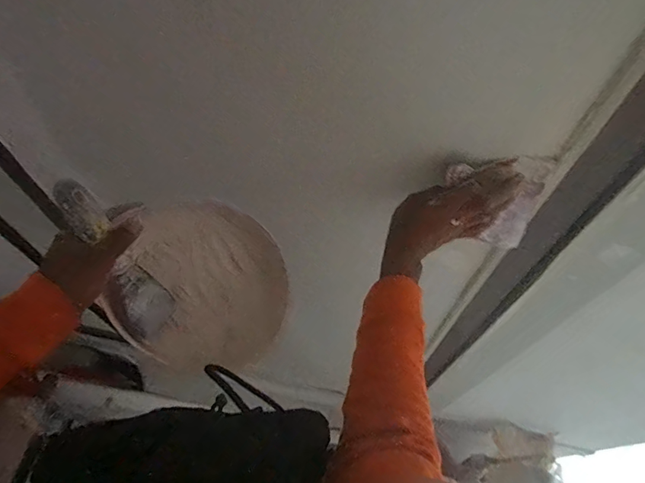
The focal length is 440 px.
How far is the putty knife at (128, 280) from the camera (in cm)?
45.8
